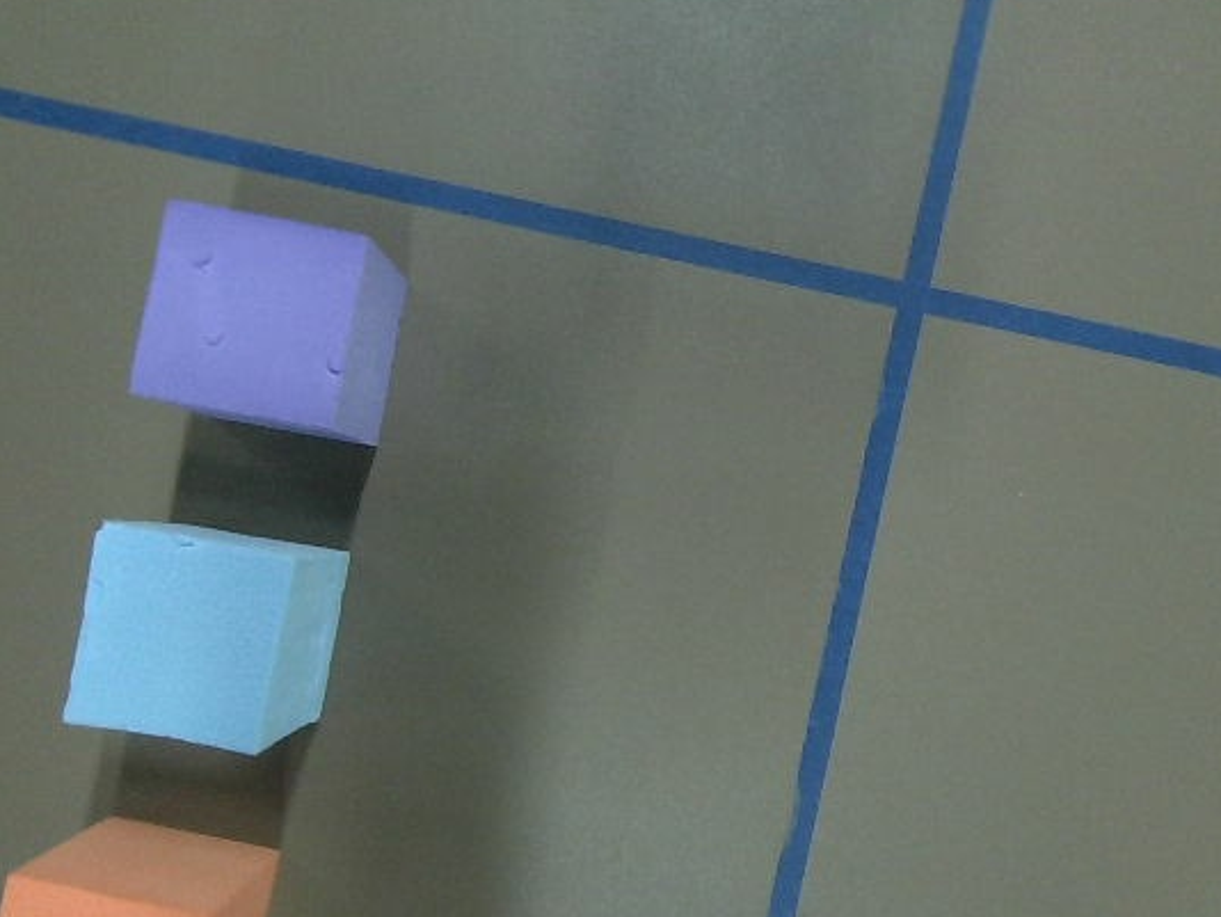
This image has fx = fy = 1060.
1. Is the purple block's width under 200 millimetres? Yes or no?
Yes
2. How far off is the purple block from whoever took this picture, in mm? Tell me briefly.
316 millimetres.
